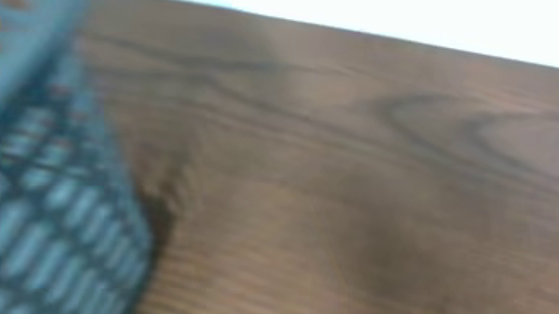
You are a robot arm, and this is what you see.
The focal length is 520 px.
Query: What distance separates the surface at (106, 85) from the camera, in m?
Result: 0.555
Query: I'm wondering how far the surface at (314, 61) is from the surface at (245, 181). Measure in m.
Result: 0.156
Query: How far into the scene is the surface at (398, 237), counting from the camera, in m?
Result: 0.430
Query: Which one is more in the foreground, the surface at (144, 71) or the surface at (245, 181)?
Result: surface at (245, 181)
